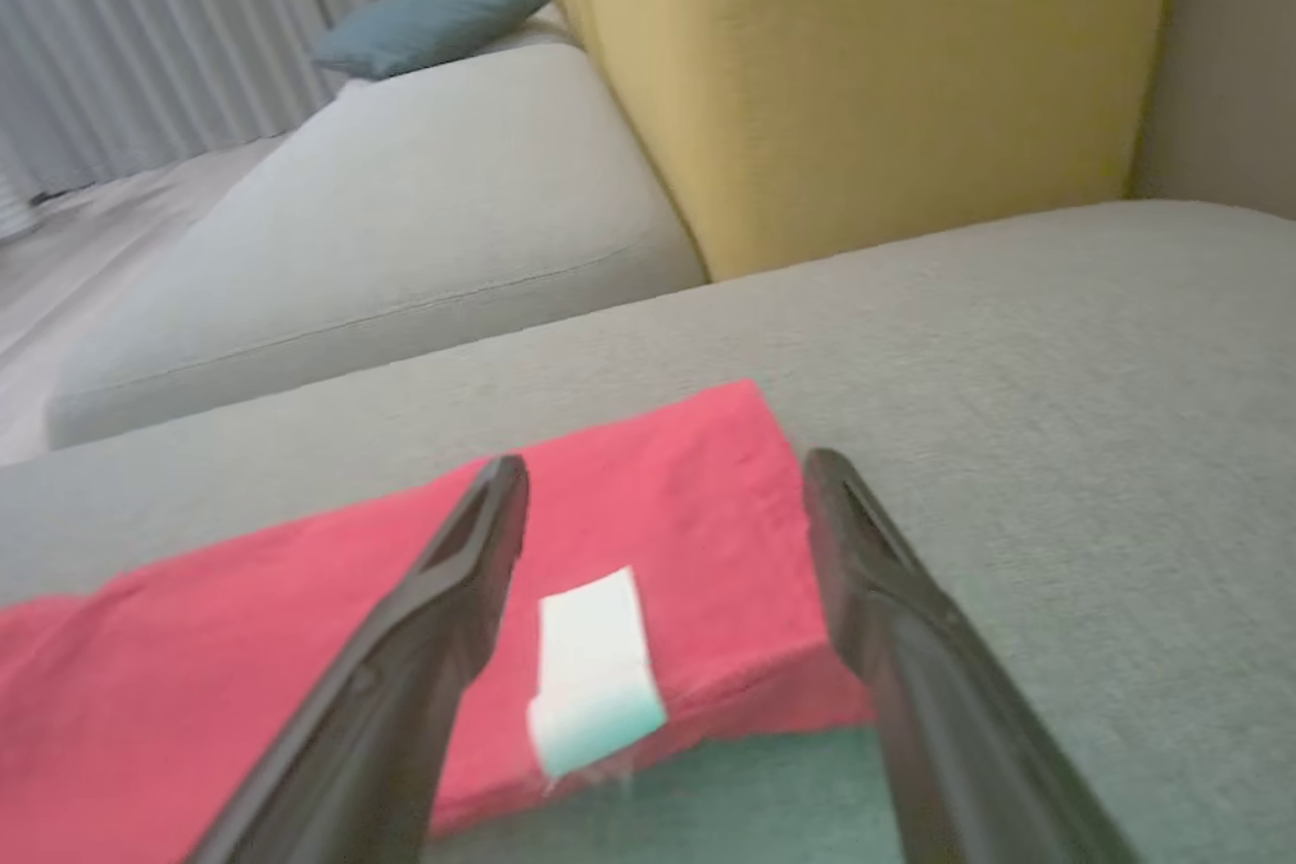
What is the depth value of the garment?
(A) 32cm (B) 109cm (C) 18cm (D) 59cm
(C)
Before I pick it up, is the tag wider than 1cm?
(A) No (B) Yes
(B)
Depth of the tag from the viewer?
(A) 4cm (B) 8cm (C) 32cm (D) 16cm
(D)
